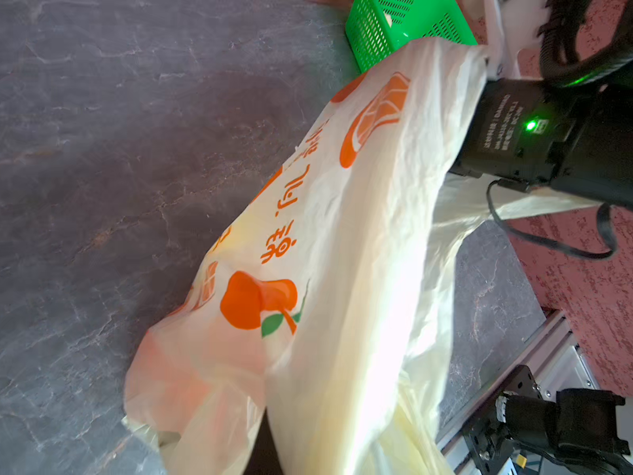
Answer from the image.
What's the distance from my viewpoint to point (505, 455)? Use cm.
43.0 cm or so.
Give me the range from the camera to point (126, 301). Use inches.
That's 9.7 in.
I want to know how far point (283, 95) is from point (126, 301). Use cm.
Somewhere around 34.6 cm.
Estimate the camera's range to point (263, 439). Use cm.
6.5 cm.
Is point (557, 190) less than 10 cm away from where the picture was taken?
no
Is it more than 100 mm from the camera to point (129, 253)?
yes
